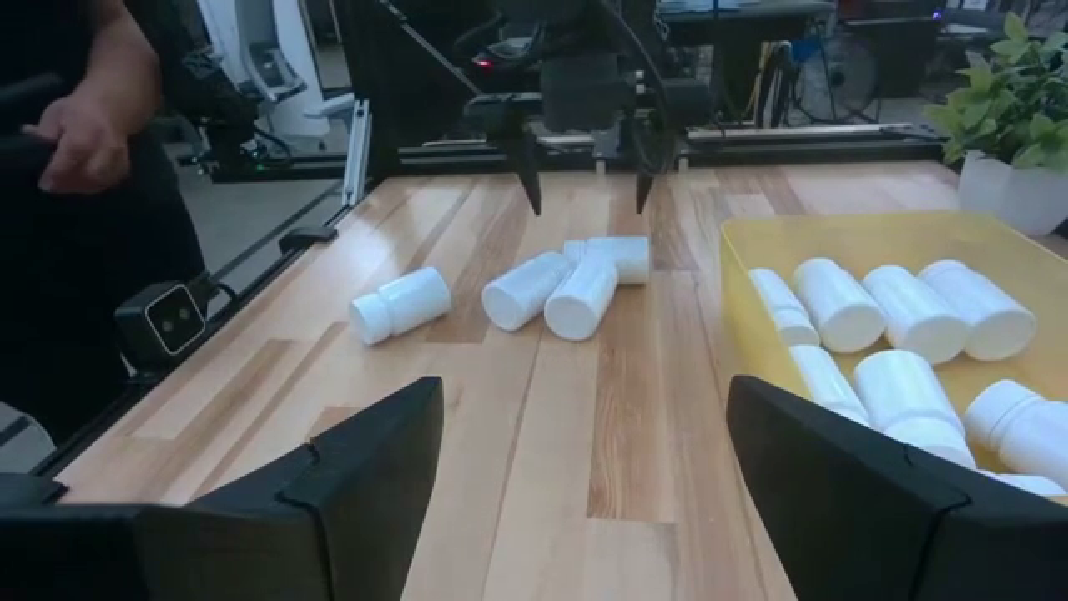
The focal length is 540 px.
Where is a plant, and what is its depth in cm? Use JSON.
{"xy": [1003, 117], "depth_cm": 44.6}
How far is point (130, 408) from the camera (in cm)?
36.7
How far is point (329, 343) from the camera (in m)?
0.420
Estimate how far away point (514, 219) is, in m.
0.606
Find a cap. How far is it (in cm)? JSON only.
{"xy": [372, 319], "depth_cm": 39.5}
